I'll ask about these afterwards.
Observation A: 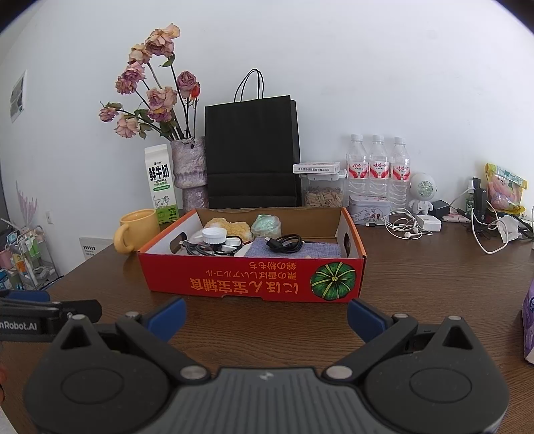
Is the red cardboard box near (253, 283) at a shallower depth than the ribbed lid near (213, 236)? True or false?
true

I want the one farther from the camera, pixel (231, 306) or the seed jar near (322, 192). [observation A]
seed jar near (322, 192)

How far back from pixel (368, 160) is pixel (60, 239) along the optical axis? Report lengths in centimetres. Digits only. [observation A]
58.2

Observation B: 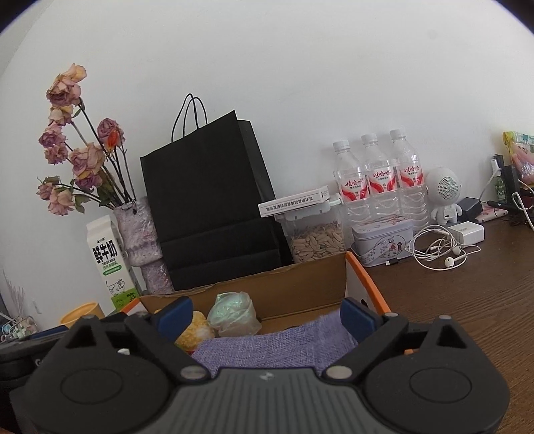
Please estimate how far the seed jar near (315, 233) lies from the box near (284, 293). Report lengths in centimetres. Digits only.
14.8

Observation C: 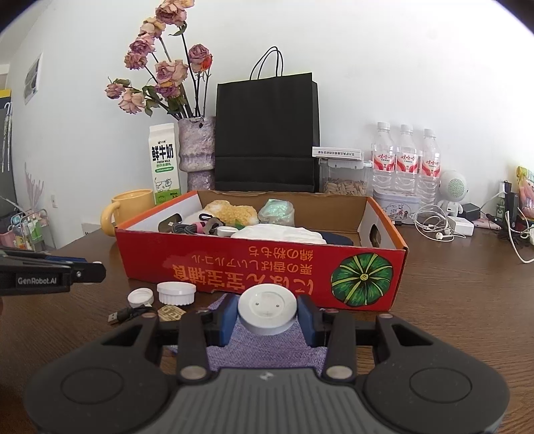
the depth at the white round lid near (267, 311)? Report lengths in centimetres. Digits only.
13.1

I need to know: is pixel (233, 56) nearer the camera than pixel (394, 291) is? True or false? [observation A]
false

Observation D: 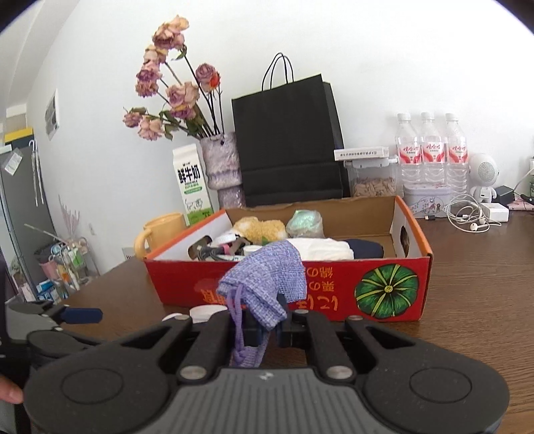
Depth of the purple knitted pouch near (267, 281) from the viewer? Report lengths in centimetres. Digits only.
10.7

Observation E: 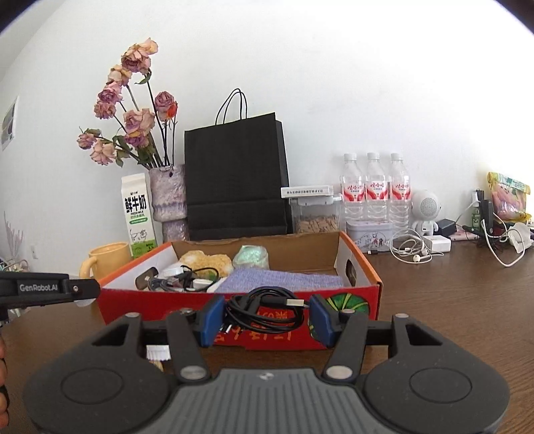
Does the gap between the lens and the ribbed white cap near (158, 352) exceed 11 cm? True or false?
true

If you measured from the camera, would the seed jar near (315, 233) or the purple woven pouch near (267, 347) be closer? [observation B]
purple woven pouch

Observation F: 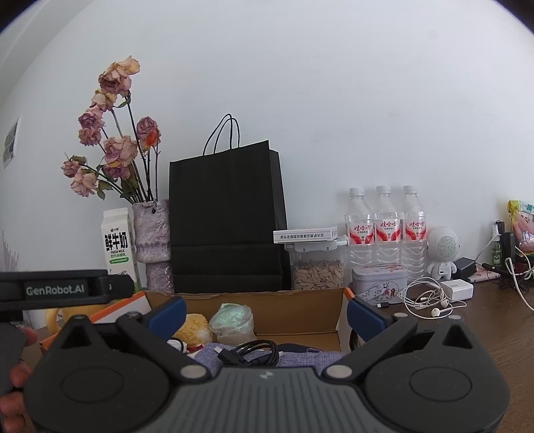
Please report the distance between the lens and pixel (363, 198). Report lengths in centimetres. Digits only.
51.2

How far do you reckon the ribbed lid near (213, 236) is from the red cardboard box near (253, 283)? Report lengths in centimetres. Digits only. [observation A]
10.9

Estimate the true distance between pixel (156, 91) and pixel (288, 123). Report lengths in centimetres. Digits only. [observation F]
45.6

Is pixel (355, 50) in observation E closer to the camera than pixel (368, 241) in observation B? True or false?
false

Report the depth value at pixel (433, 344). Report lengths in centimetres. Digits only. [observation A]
6.1

